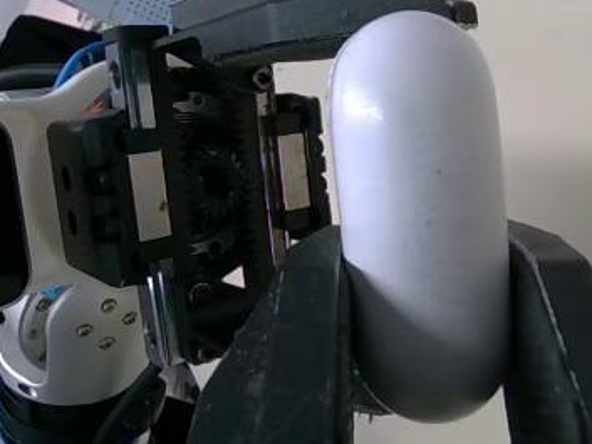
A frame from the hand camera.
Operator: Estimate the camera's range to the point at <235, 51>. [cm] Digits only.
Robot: 13
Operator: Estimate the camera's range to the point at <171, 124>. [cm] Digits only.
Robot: 15
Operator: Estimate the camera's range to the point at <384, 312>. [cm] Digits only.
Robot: 8
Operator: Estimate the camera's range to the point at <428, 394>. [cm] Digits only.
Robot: 8
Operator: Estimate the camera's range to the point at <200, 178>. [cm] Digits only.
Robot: 15
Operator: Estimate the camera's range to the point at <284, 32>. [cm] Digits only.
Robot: 11
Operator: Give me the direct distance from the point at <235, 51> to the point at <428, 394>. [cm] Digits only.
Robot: 8
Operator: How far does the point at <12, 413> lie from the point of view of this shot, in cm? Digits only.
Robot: 28
